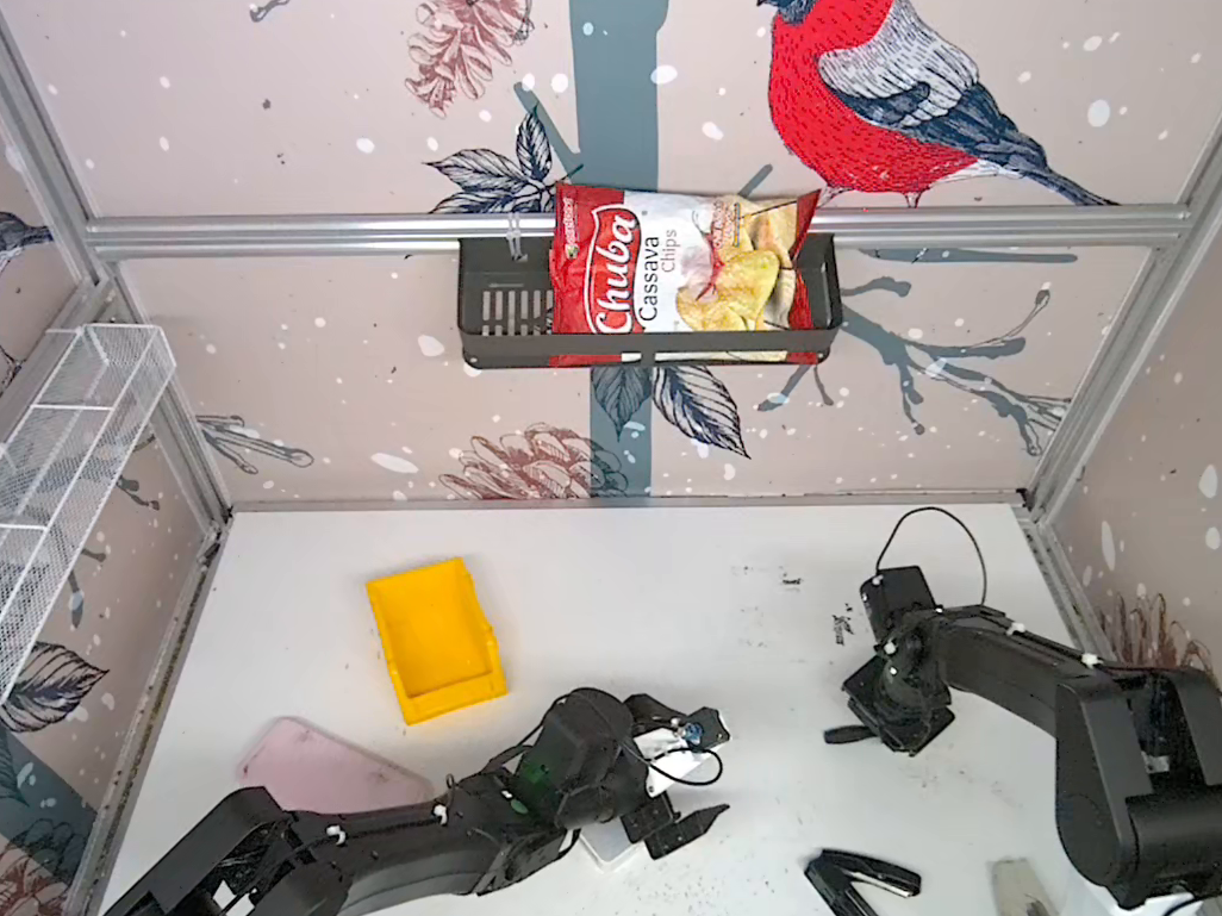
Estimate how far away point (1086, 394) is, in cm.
112.2
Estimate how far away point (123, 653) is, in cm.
112.0
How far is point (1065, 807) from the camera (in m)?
0.557
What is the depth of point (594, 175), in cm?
93.8
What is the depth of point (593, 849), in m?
0.891
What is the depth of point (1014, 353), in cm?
109.3
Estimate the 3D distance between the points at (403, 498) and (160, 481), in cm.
31.9
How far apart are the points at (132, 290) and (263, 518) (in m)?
0.351
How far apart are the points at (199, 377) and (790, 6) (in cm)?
80.5
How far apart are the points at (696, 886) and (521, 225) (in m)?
0.713
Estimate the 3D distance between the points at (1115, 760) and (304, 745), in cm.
77.5
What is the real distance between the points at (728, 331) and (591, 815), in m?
0.508
